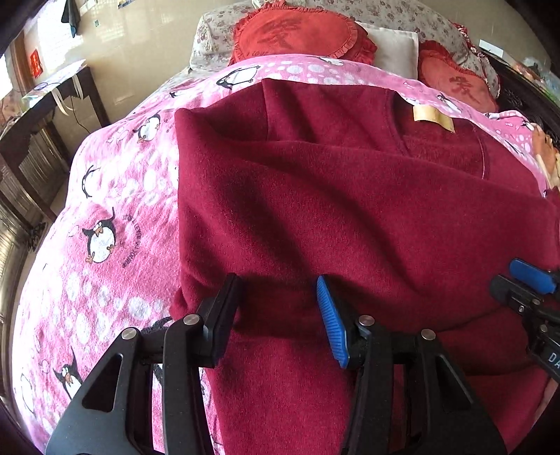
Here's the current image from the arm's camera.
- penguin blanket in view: YES.
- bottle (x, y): No bottle in this image.
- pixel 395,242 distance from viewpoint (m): 0.115
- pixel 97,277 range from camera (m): 0.125
